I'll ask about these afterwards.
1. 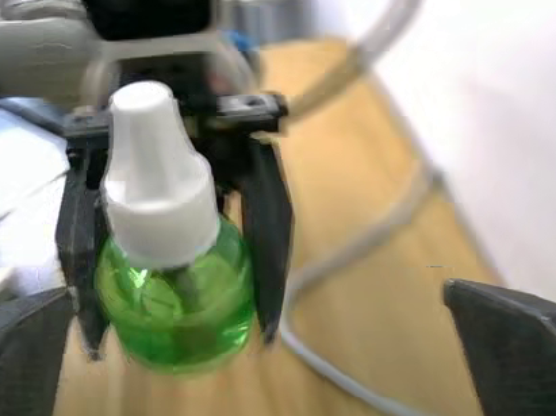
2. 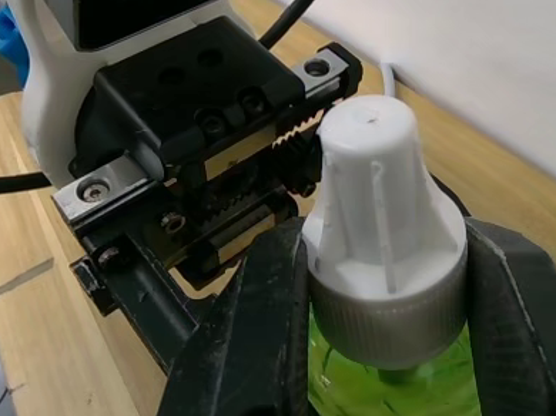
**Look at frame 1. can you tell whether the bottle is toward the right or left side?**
left

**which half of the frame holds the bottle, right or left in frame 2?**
right

